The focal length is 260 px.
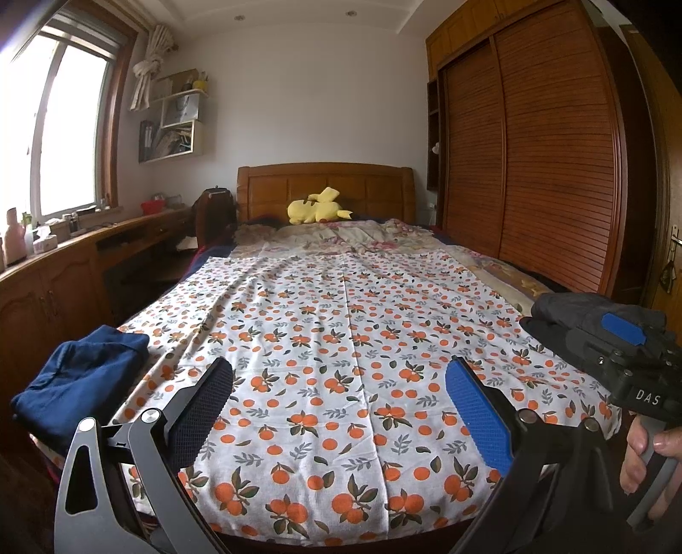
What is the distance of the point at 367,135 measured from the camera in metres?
1.99

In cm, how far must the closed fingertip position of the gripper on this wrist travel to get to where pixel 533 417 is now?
9.5

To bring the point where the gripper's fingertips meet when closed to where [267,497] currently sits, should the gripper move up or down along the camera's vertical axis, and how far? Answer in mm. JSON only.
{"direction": "down", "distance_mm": 215}

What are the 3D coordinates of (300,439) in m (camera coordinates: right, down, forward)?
(-0.056, 0.220, 0.327)

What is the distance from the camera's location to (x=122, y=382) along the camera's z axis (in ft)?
1.12

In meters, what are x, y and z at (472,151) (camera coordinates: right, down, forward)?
(0.836, -0.849, 1.336)

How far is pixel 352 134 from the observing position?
1972 millimetres

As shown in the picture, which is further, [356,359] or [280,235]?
[280,235]

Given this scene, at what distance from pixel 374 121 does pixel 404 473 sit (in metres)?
2.38

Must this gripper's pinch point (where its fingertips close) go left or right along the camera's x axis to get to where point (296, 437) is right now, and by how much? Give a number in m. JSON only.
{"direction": "left", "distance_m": 0.062}

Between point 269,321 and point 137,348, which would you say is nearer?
point 137,348

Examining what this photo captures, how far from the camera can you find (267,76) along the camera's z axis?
1675 millimetres

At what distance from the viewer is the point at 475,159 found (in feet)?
4.33

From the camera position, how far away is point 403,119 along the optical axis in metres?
1.95

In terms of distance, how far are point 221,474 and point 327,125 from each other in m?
2.32

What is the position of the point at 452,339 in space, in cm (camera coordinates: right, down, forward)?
(27.1, 12.7, 57.9)

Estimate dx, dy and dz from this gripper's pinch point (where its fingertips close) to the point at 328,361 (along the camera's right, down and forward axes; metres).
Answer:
(-0.021, 0.118, 0.388)

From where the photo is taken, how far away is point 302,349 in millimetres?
555

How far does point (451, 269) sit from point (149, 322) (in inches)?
44.35

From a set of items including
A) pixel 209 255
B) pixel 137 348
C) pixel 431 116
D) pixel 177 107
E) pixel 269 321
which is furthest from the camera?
pixel 431 116

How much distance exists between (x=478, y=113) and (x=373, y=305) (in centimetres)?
140.3

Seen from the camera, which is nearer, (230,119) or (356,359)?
(356,359)

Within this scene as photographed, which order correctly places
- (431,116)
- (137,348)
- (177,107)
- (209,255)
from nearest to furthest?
(137,348)
(209,255)
(177,107)
(431,116)

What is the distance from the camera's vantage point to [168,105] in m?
1.46

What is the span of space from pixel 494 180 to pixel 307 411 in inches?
56.71

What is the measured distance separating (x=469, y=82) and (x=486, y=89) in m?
0.21

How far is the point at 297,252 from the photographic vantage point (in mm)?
1354
